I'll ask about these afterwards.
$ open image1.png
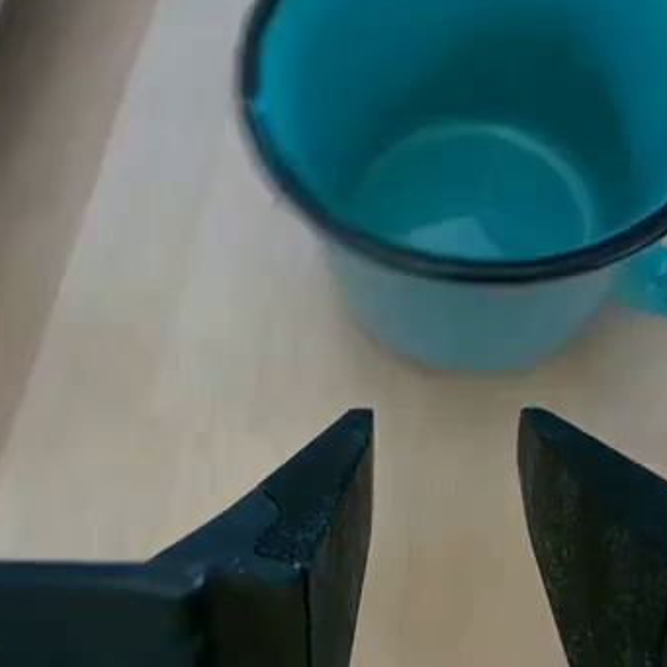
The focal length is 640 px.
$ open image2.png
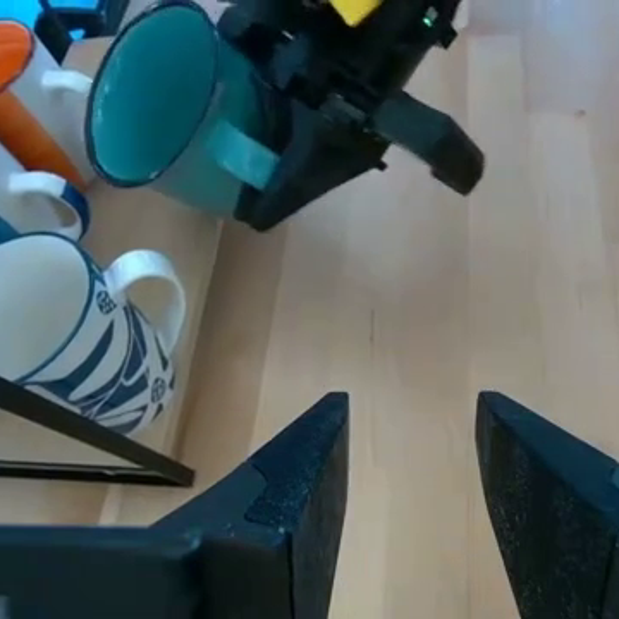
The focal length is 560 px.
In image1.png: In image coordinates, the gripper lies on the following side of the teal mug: left.
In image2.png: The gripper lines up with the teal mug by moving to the left.
